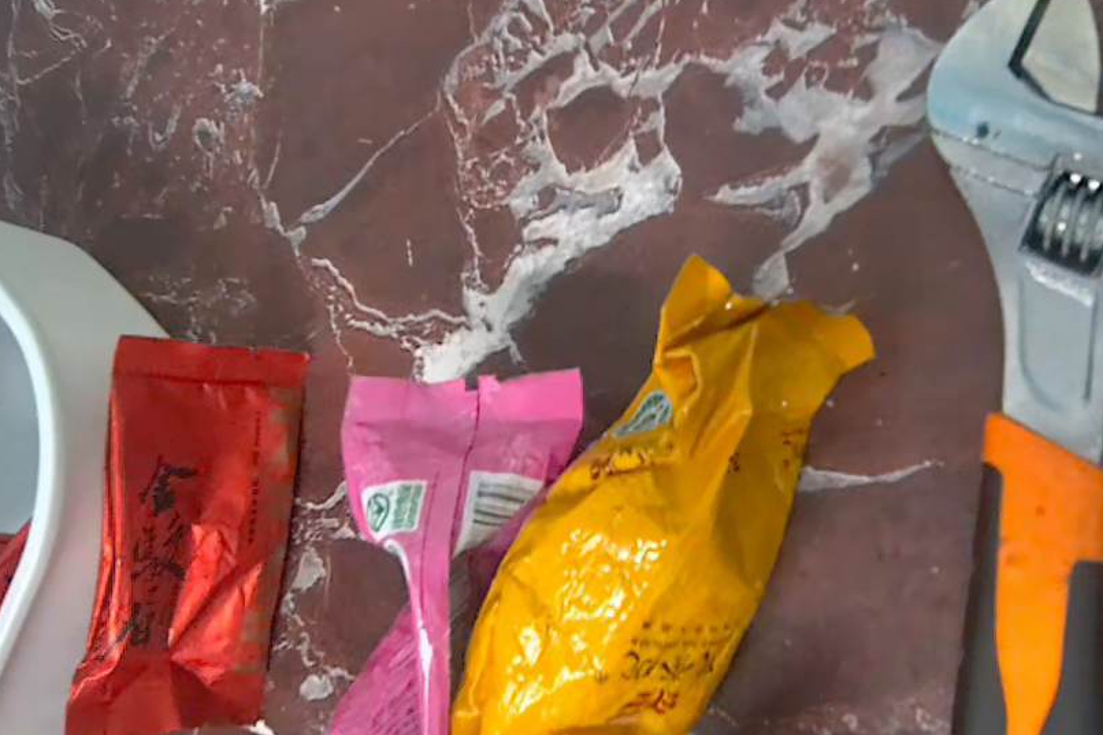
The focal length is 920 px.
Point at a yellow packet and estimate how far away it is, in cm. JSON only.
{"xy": [646, 550], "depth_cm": 16.7}
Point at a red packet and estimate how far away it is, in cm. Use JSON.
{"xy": [208, 407], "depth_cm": 26.7}
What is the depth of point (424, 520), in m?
0.18
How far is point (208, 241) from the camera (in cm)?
31.3
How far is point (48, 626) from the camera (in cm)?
25.1
